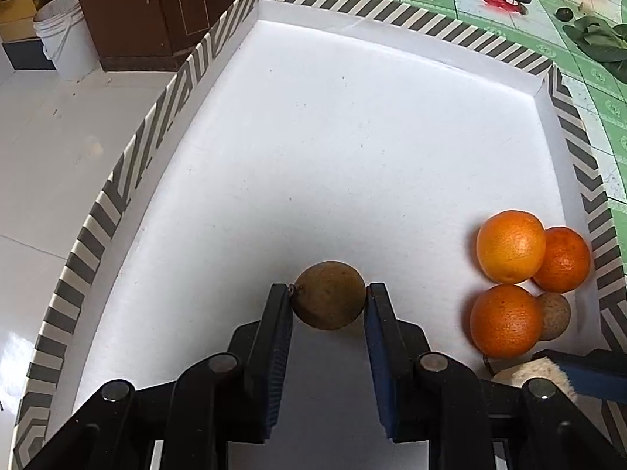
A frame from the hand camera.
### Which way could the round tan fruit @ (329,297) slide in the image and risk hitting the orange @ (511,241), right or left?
Right

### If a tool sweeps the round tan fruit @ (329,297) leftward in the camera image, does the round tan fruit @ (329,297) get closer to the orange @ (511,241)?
No

